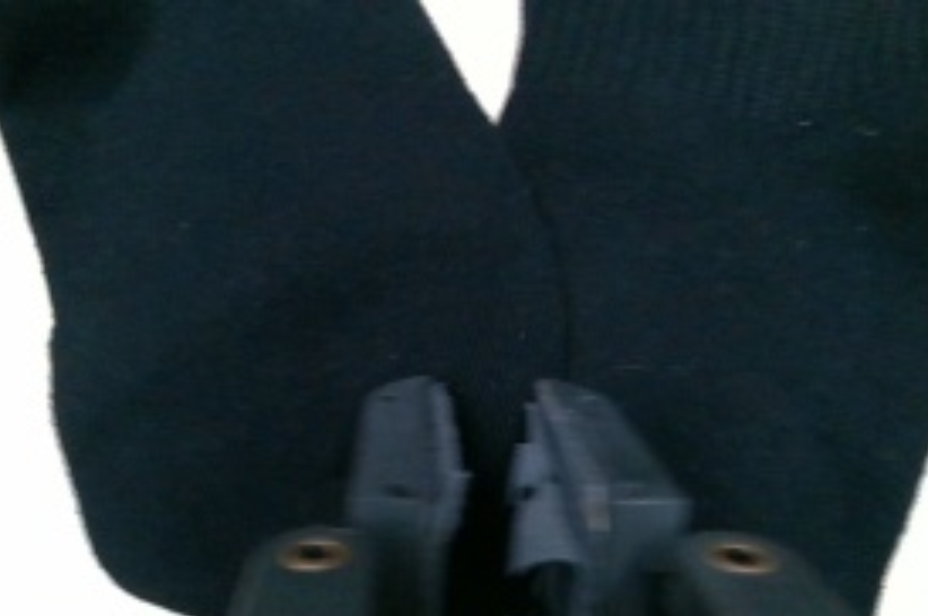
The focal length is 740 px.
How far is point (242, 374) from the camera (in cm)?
10.9
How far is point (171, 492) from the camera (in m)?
0.107
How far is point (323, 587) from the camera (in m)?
0.064
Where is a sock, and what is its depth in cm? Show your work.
Position in the image: (286, 228)
Edge pixels: (57, 318), (540, 229)
Apparent size = √((540 − 57)² + (318 − 229)²) = 491 px
Real size ≈ 7.6 cm
Distance from the camera = focal length × real size ÷ apparent size = 740 × 7.6 ÷ 491 = 11.5 cm
